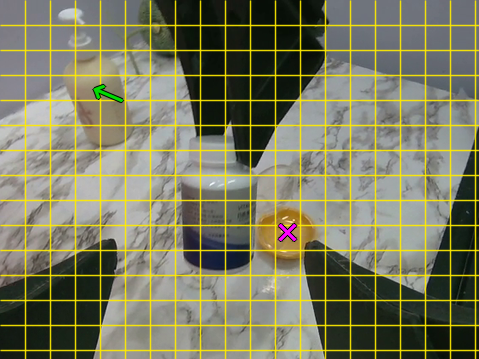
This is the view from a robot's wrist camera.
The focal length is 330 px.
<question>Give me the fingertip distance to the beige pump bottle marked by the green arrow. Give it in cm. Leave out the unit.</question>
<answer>39.9</answer>
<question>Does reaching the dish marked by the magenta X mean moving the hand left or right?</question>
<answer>right</answer>
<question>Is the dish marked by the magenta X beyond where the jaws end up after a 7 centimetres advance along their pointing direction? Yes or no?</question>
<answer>Yes</answer>
